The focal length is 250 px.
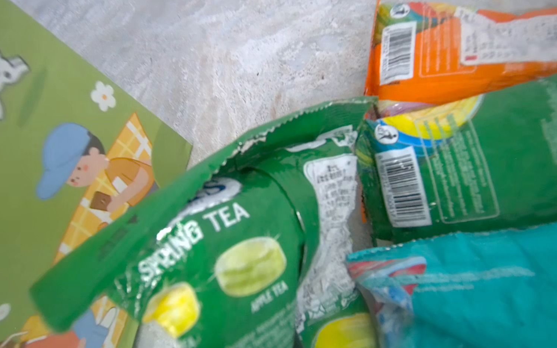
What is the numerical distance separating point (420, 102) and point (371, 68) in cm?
3.8

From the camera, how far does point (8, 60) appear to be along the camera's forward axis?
3.46 inches

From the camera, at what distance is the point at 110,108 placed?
0.431 feet

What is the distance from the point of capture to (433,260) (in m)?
0.103

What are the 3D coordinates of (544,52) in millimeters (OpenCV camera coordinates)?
(134, -57, 145)

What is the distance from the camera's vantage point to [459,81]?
145 millimetres

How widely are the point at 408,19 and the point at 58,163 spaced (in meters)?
0.209

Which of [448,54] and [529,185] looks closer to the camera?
[529,185]

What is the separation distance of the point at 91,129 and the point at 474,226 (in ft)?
0.621

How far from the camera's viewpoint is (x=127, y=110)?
0.465 feet

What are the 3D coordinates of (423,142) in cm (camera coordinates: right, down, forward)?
(6.9, -1.4, 12.9)

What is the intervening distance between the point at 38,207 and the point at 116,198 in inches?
1.60

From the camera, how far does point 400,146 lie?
0.435 ft

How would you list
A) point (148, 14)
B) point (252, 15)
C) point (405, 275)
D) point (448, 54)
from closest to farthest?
point (405, 275), point (448, 54), point (252, 15), point (148, 14)

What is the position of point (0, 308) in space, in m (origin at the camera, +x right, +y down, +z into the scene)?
(-0.119, 0.054, 0.094)

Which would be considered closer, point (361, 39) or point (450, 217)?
point (450, 217)

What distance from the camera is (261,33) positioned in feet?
0.721

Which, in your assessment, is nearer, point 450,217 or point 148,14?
point 450,217

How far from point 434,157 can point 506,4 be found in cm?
13.8

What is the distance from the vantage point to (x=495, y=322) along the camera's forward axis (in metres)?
0.089

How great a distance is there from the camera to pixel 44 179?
10.4 cm

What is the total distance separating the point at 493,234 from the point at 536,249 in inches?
0.47

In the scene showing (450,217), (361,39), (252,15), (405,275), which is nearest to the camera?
(405,275)
